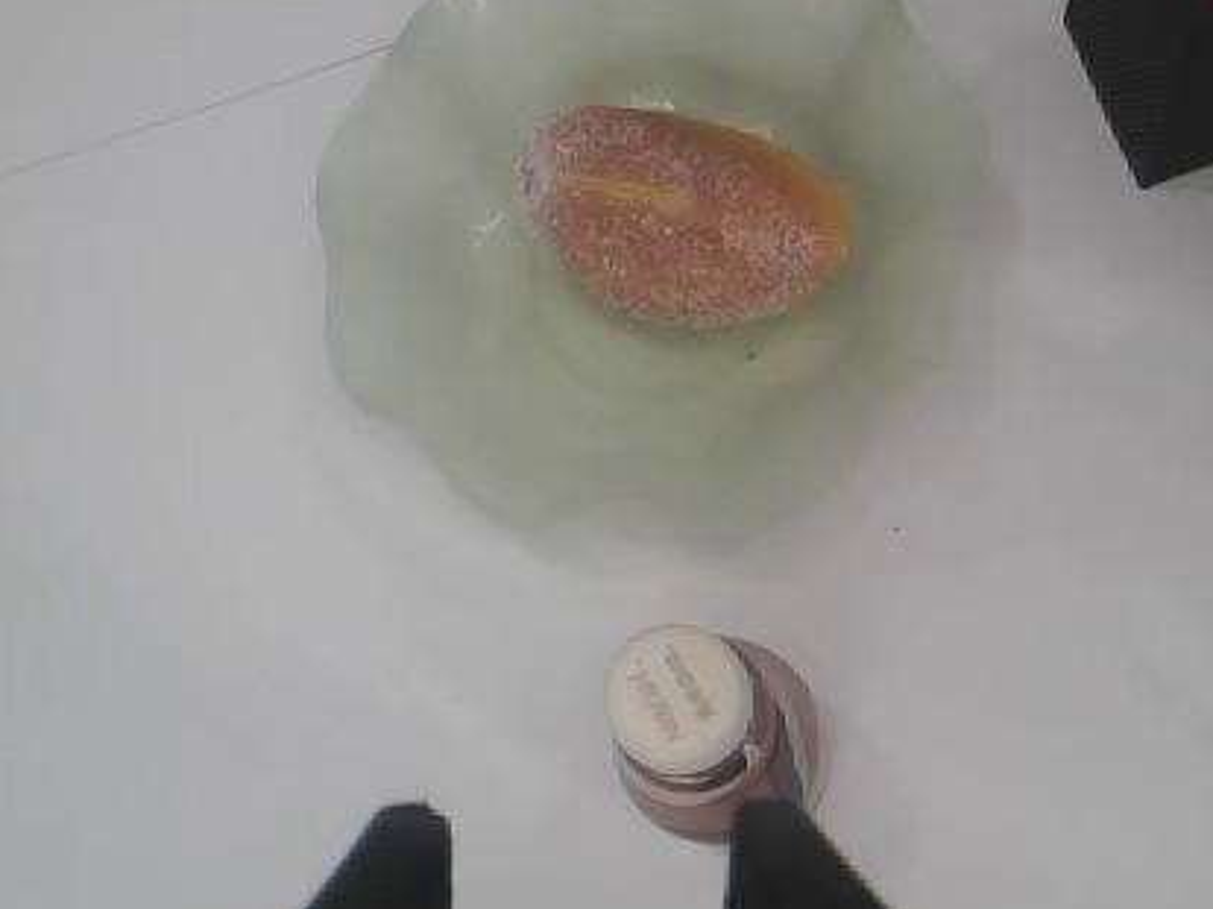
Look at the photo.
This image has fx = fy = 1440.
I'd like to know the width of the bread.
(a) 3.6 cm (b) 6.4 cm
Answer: b
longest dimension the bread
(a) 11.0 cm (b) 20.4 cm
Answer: a
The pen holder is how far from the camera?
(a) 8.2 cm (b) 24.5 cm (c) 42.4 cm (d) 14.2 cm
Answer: c
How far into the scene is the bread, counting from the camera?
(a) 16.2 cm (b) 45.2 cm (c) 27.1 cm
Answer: b
